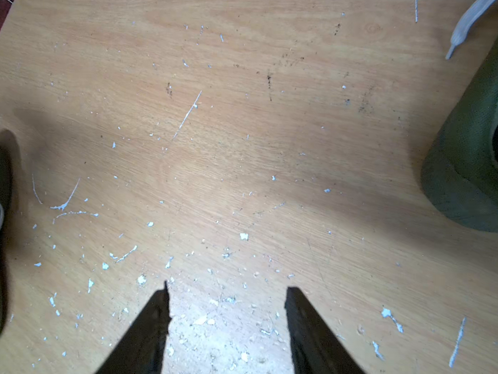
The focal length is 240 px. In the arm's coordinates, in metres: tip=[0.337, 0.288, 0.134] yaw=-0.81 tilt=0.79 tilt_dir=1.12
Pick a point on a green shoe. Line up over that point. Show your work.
Green shoe: pixel (489, 169)
Where the gripper would land: (266, 266)
Error right in the image ≈ 0.133 m
Error up in the image ≈ 0.058 m
Image right, in the arm's axes = (cos(yaw), sin(yaw)) = (cos(-0.81), sin(-0.81)) = (0.689, -0.724)
Image up, in the arm's axes = (-sin(yaw), cos(yaw)) = (0.724, 0.689)
Move = error right · image right + error up · image up = 0.133 · (0.689, -0.724) + 0.058 · (0.724, 0.689) = (0.134, -0.056) m
Goal = tip + move = (0.337, 0.288) + (0.134, -0.056) = (0.471, 0.232) m
Length of the move = √(0.134² + (-0.056)²) = 0.145 m
Already lined up (within 0.02 m)? 0.145 ≥ 0.02, so no
